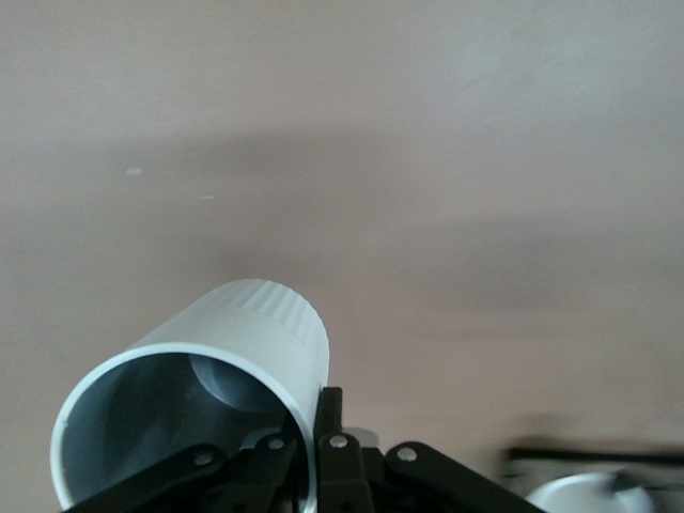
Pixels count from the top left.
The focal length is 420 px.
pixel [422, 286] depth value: 14.5 inches
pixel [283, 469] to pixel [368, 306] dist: 10.9 inches
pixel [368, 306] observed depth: 14.9 inches
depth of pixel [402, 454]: 4.3 inches
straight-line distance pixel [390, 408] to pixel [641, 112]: 13.1 inches
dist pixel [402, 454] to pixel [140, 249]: 13.5 inches
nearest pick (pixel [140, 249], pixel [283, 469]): pixel [283, 469]
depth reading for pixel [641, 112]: 11.9 inches
